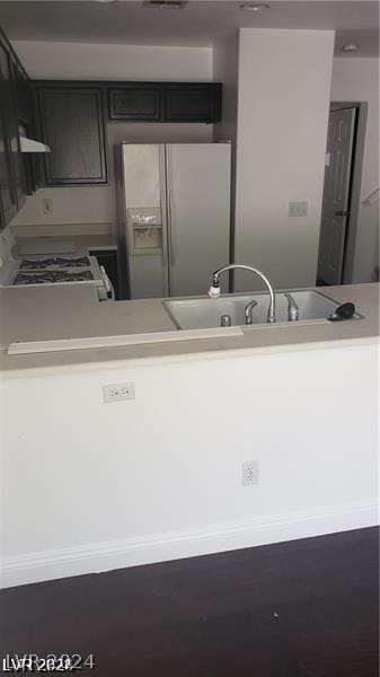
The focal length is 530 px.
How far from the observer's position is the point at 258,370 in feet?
6.57

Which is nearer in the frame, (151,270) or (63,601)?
(63,601)

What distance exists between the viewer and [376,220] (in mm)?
5227

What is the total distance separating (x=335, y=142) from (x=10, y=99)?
3930 mm

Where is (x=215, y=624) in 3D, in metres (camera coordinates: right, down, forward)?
(0.09, 0.97, 1.80)

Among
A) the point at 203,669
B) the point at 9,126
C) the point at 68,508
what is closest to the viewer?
the point at 203,669

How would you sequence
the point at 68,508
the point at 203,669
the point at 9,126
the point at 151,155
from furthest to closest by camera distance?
1. the point at 151,155
2. the point at 9,126
3. the point at 68,508
4. the point at 203,669

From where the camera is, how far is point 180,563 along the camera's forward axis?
2.09 meters

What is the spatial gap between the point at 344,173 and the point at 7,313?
410 cm

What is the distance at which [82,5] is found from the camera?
292 cm

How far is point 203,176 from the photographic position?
3787 mm

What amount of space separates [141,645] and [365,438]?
117 cm

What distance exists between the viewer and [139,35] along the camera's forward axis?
3.76 metres

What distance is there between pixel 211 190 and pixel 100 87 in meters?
1.12

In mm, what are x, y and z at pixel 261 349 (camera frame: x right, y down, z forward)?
(253, 38, 1901)

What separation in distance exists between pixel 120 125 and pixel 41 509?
337cm

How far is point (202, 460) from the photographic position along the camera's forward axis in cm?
205

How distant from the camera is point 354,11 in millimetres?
3111

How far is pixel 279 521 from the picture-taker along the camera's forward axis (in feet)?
7.19

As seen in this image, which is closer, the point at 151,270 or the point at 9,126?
the point at 9,126

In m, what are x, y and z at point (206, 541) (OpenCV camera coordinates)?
(0.07, 0.81, 2.13)

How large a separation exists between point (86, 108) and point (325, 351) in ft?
9.43

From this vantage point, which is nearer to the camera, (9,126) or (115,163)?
(9,126)
